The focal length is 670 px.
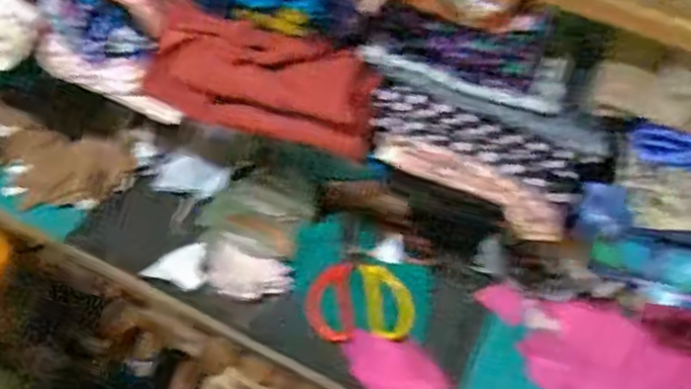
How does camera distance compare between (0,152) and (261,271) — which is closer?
(261,271)

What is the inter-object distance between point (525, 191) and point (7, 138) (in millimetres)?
753

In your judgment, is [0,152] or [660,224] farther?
[0,152]

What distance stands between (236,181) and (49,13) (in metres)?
0.32

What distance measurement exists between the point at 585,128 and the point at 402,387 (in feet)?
1.15

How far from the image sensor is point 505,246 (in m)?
0.98

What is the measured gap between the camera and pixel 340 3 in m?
0.61

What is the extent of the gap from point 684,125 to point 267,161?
1.663ft

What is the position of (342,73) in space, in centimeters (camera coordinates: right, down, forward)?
(-0.4, -11.3, 63.4)

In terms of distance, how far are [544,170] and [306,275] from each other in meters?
0.35

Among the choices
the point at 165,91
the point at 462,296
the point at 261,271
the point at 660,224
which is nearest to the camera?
the point at 660,224

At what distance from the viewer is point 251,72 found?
2.075ft

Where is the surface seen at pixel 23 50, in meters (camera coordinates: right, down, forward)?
(-0.353, -0.158, 0.708)

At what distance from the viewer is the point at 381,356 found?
0.81 m

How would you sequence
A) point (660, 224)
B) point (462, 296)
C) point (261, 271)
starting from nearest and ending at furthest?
point (660, 224), point (261, 271), point (462, 296)

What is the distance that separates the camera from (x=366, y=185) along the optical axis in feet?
3.00

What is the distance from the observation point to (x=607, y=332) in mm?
903

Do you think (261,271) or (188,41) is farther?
(261,271)

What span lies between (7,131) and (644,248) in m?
0.86

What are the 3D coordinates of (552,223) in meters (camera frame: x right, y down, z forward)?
(0.192, 0.027, 0.646)

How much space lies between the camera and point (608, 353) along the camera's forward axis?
905mm

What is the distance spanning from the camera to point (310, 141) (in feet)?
2.18

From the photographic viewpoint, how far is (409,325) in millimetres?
842
